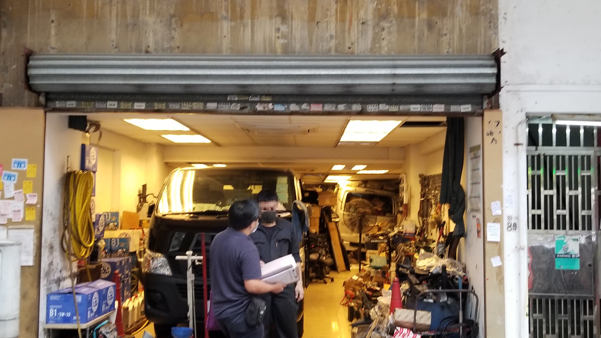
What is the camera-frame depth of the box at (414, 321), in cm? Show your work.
Edges: (392, 318), (430, 321)
True span parallel to the image plane ≈ 33.8 cm
Span in the image = √((430 - 392)² + (321 - 318)²) = 38 px
Focal length ≈ 650 px
Depth = focal length × true span / span in the image = 650 × 33.8 / 38 = 578.2 cm
